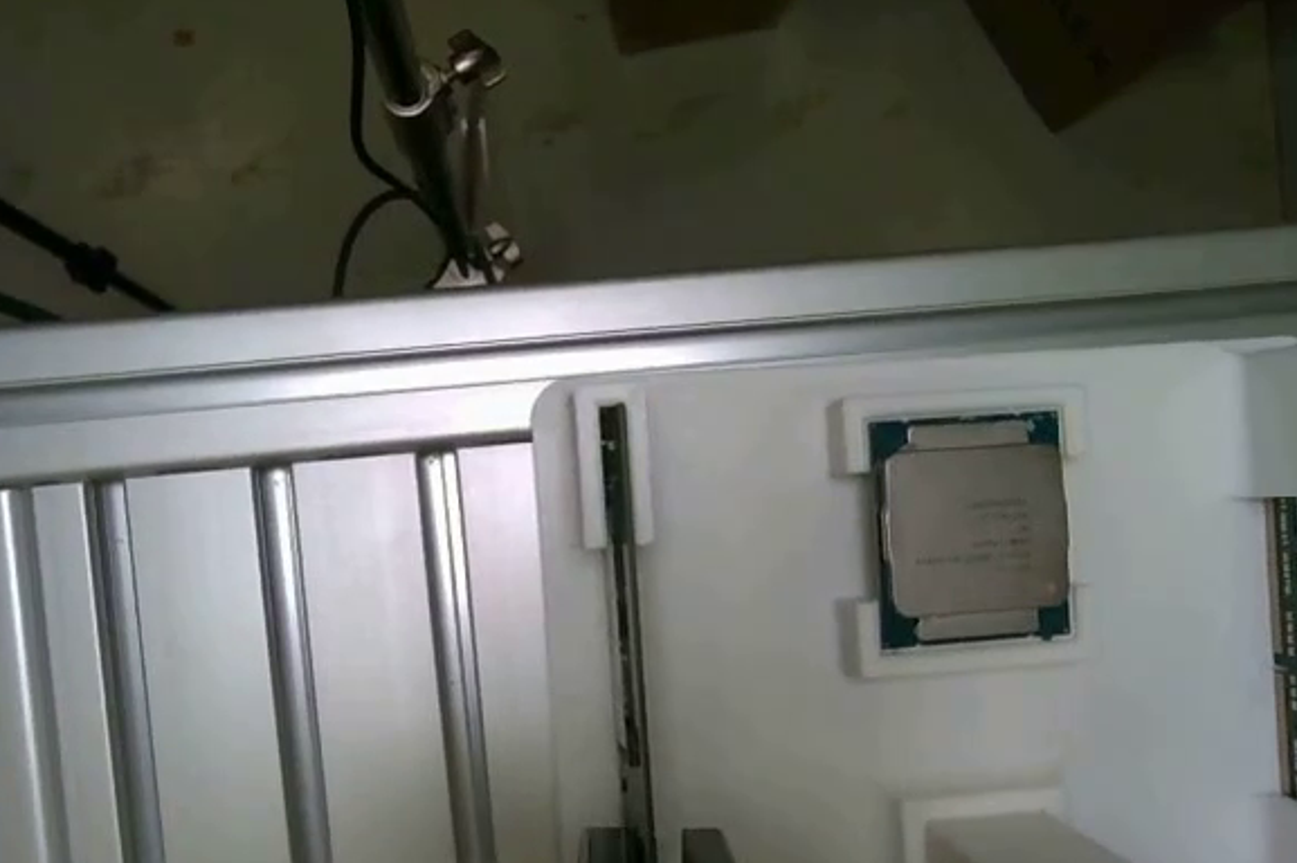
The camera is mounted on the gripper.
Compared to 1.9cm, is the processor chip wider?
yes
